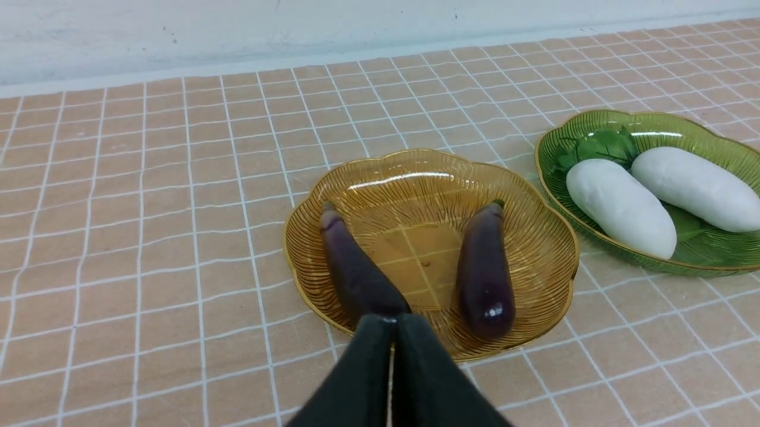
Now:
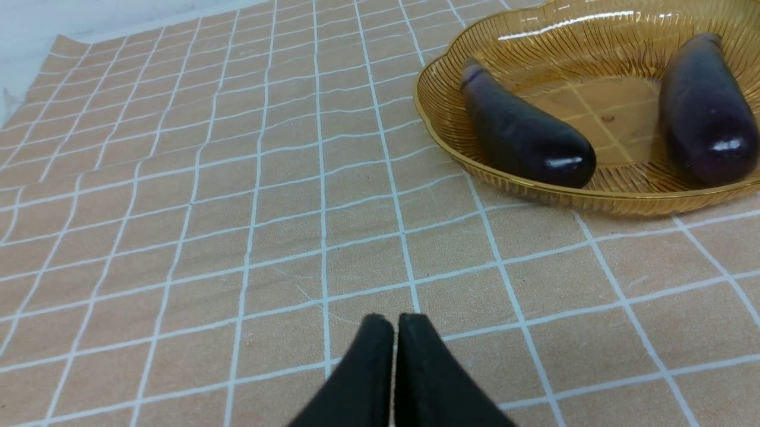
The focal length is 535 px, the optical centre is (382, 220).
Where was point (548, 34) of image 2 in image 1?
[390, 183]
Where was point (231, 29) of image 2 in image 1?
[99, 114]
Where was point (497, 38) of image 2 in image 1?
[351, 184]
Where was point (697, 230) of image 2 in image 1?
[475, 369]
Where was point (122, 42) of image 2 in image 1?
out of view
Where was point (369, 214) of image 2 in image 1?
[242, 346]
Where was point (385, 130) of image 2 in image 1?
[255, 256]
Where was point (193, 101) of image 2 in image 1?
[65, 201]
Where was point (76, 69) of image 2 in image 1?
out of view
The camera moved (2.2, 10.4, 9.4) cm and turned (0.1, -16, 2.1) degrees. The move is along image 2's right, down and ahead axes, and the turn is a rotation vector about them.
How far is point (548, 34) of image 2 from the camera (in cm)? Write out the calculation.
In image 1: (390, 183)
Lens distortion: small
With the camera's turn undone = (390, 183) rotated by (-0.1, 16, -2.1) degrees = (543, 179)
Parallax in y = 179 - 34 = 145 px
Pixels from centre = 179 - 220 = -41 px
Depth = (focal length · move down - pixels from centre · move ahead) / parallax = (535 · 10.4 - (-41) · 9.4) / 145 = (5564 - (-385.4)) / 145 = 5949.4 / 145 = 41.0 cm
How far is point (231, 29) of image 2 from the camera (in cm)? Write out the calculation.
In image 1: (99, 114)
Lens distortion: small
With the camera's turn undone = (99, 114) rotated by (-0.1, 16, -2.1) degrees = (266, 132)
Parallax in y = 132 - 29 = 103 px
Pixels from centre = 132 - 220 = -88 px
Depth = (focal length · move down - pixels from centre · move ahead) / parallax = (535 · 10.4 - (-88) · 9.4) / 103 = (5564 - (-827.2)) / 103 = 6391.2 / 103 = 62.1 cm
